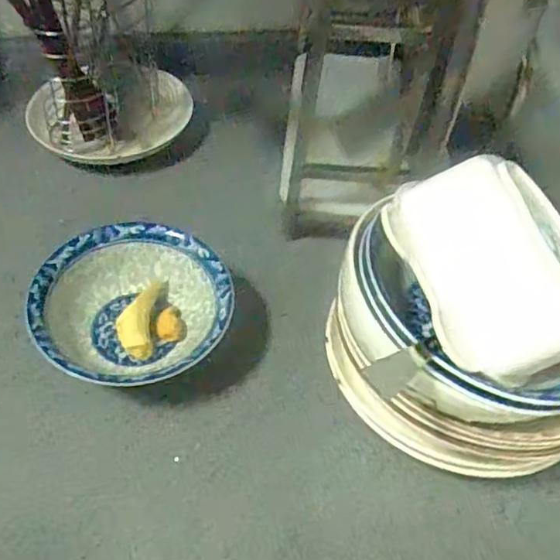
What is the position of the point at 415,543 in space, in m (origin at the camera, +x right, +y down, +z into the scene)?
(0.083, 0.168, 0.402)

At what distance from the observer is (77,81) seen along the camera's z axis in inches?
22.15

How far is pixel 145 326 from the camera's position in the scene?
46.0 centimetres

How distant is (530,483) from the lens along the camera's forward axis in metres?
0.432

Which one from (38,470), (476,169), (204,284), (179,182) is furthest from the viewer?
(179,182)

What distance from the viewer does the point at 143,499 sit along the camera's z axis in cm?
39.9

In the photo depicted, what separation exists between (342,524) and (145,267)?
24.8 cm

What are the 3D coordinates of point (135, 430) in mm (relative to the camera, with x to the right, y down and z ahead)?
(-107, 111, 428)

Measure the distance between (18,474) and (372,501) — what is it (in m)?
0.244

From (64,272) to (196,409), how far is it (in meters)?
0.154

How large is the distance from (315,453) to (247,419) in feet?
0.175

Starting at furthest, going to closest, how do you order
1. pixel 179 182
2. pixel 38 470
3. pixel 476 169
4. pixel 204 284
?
pixel 179 182
pixel 204 284
pixel 38 470
pixel 476 169

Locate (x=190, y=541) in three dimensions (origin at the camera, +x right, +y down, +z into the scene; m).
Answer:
(-0.060, 0.170, 0.386)

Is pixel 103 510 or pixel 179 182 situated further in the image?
pixel 179 182

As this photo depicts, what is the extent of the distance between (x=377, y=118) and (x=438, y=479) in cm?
37.3

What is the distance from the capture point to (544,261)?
0.346 metres

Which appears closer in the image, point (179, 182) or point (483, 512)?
point (483, 512)

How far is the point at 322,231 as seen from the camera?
56.9 cm

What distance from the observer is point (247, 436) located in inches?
17.20

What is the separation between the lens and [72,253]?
18.49 inches

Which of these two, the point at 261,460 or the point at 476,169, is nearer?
the point at 476,169

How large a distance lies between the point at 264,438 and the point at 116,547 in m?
0.126

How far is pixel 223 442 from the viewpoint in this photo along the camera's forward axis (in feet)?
1.413
